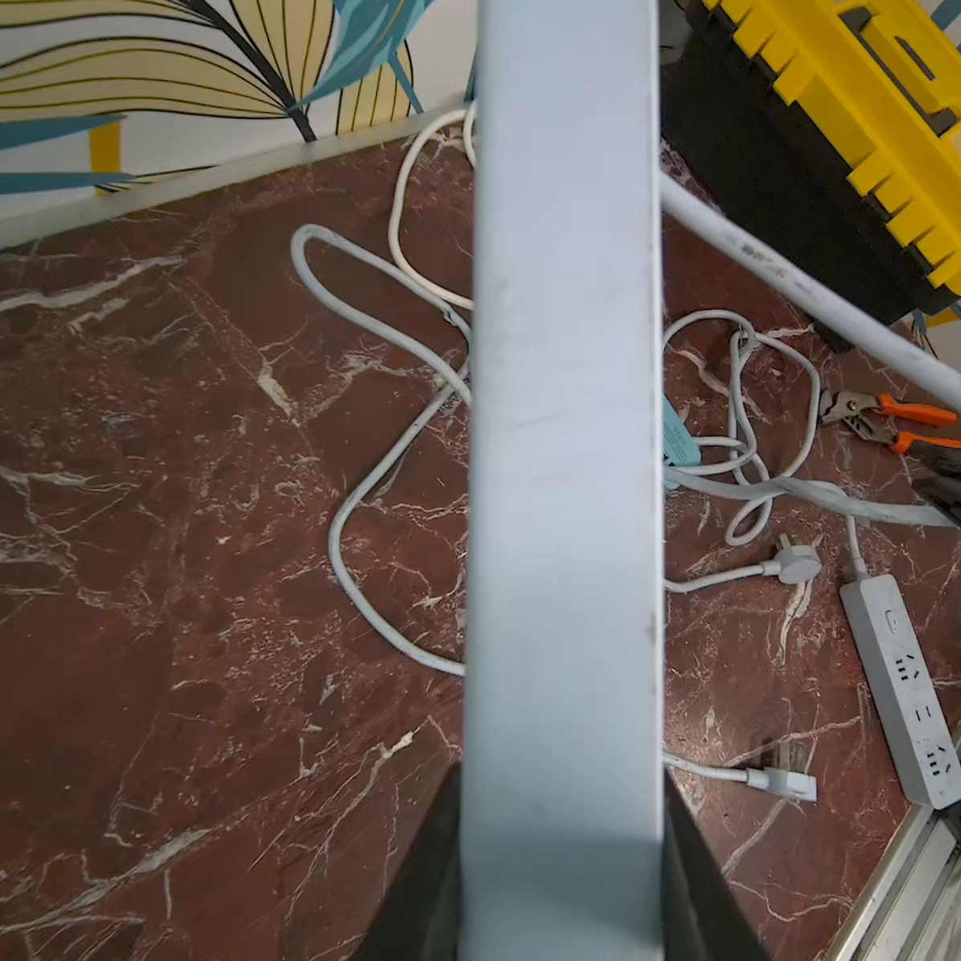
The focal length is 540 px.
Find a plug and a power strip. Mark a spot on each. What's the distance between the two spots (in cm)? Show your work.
Plug: at (795, 562), depth ≈ 45.3 cm
Power strip: at (918, 735), depth ≈ 44.6 cm
Offset across the image ≈ 16.6 cm
Depth offset = 45.3 - 44.6 = 0.7 cm
Distance = √(offset across the image² + depth offset²) = √(16.6² + 0.7²) = 16.6 cm
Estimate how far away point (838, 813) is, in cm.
43.2
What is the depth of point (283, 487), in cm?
36.8
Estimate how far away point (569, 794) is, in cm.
7.1
